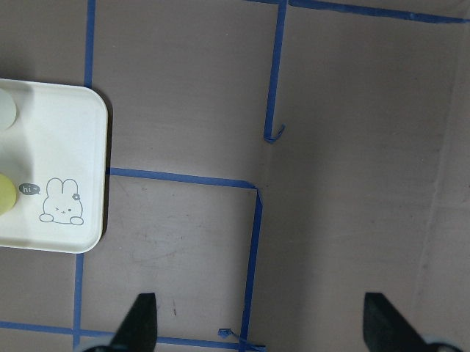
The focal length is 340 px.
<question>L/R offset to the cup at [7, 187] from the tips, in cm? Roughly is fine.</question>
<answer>31 cm left</answer>
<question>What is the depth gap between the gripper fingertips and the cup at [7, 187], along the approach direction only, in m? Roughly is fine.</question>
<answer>approx. 0.28 m</answer>
